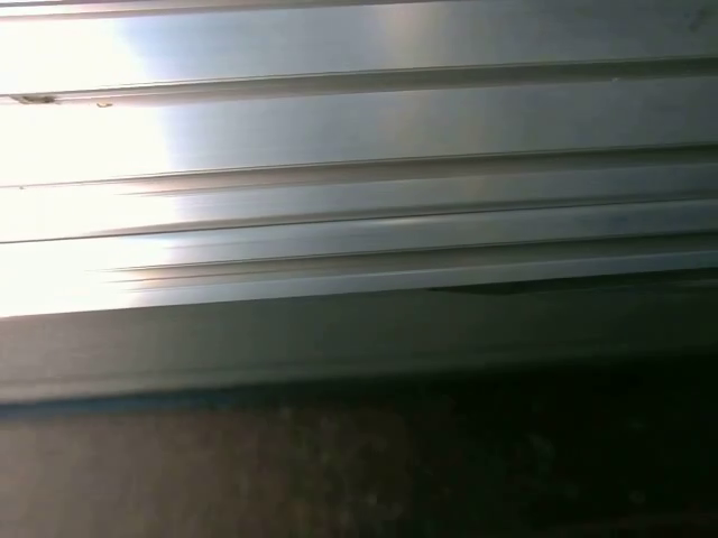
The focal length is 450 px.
Compute the depth of the point at [321, 202] in camera coordinates. Measure in centimeters. No need to be exact.
23 centimetres
Let me know the depth of the point at [212, 214]. Measure in centimeters. No need to be exact.
23 centimetres
What depth would a depth sensor at the camera report for the point at [361, 117], in centimeters? No need to be exact.
20 centimetres
